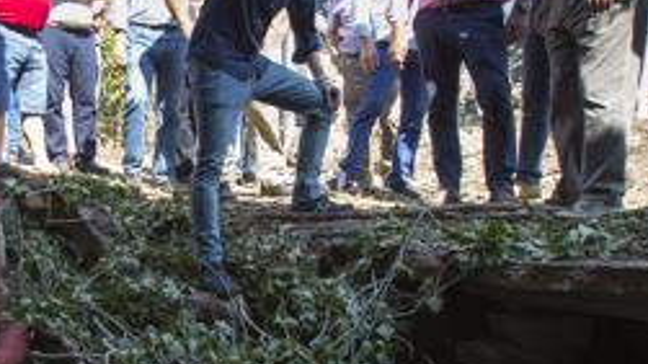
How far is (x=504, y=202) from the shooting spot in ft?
18.2

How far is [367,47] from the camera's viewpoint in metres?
6.31

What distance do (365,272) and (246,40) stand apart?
128 centimetres

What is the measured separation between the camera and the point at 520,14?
5709mm

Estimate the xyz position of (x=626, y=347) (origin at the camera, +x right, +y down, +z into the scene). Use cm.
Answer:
(144, 81, 463)

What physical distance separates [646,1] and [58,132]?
4115mm

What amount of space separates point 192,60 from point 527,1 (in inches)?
95.0

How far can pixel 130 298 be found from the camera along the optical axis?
374 centimetres

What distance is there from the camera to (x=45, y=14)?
5.81 m

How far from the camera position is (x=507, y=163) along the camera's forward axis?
5.72m

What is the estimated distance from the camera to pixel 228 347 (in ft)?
11.6

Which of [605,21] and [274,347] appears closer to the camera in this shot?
[274,347]

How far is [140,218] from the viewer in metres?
4.79

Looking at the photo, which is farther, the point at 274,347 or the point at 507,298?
the point at 507,298

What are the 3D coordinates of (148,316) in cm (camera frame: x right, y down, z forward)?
(-76, 58, 369)

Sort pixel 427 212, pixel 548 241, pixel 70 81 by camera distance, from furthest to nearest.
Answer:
pixel 70 81 → pixel 427 212 → pixel 548 241

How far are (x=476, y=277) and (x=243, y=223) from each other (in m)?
1.38

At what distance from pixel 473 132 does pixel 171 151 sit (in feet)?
23.4

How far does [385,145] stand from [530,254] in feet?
17.3

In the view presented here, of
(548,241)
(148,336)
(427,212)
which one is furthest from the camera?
(427,212)

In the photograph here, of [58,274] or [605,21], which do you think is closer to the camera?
[58,274]

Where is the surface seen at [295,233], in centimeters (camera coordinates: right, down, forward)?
(-16, 28, 471)

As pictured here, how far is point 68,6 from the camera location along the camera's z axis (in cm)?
665
